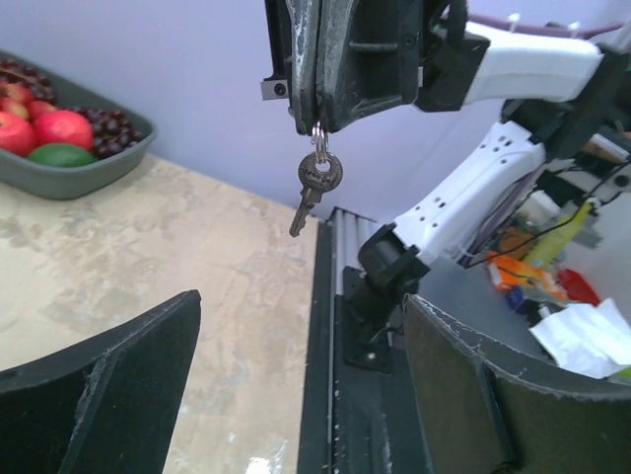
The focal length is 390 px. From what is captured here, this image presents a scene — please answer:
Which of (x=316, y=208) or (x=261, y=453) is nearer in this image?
(x=261, y=453)

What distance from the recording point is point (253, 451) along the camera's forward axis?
1.242 feet

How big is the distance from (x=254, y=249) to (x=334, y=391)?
0.261 m

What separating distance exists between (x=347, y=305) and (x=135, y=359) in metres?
0.500

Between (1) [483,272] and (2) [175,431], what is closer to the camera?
(2) [175,431]

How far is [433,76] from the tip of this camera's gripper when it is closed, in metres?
0.209

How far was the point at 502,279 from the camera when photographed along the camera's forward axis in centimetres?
82.6

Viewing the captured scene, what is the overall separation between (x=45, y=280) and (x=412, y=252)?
429 mm

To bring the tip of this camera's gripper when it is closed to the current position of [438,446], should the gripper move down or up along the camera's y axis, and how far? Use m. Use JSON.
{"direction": "down", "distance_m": 0.033}

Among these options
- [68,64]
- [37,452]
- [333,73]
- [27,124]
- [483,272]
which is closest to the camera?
[37,452]

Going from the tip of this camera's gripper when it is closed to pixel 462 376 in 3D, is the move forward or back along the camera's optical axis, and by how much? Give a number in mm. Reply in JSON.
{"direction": "back", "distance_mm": 60}

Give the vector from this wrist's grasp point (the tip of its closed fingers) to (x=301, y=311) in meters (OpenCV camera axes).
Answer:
(-0.022, 0.078, 0.408)

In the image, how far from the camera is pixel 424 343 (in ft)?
0.393

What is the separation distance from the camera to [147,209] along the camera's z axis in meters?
0.592

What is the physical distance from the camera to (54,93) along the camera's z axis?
0.672 meters

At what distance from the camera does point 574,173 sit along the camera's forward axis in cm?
78.2

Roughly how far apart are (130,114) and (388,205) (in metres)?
0.522

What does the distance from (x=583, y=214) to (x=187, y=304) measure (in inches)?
38.03

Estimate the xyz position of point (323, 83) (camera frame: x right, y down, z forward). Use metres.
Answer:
(0.001, -0.045, 0.110)

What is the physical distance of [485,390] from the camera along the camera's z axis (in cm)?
7.7

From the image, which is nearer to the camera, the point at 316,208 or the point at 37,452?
the point at 37,452

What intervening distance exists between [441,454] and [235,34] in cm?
69.5

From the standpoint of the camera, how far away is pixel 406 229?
0.498 metres

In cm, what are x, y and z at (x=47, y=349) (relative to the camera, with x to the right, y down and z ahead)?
(-27.0, 10.7, 37.5)

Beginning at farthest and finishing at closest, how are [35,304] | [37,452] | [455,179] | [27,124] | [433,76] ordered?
[27,124], [455,179], [35,304], [433,76], [37,452]

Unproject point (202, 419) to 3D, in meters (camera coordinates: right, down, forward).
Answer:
(-0.120, 0.180, 0.383)

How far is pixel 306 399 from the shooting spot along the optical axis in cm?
44.8
